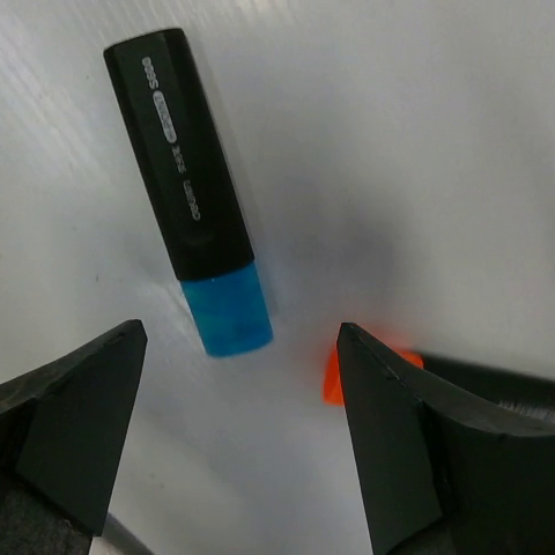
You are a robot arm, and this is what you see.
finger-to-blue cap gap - 1.1 centimeters
